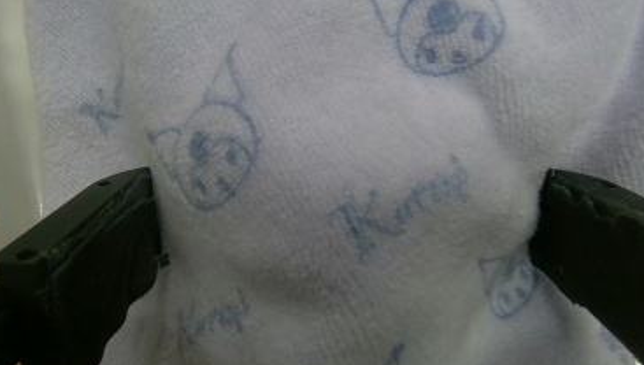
### Give me the range from the camera to the towel near column 344, row 141. I need it in centimeters.
Around 6.2 centimetres

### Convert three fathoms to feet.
Three fathoms equal 18 feet.

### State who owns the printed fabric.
The photo can't tell me that.

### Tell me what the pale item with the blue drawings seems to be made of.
It seems to be made of a soft, woven fabric.

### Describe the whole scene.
A pale, wrinkled cloth fills most of the view, printed with blue cartoon faces with pointed ears and cursive lettering. Two dark gripper fingers reach in from the left and right edges.

### What's the spatial distance between the towel near column 344, row 141 and the spot at column 392, row 264, in centimeters?
Around 2.2 centimetres

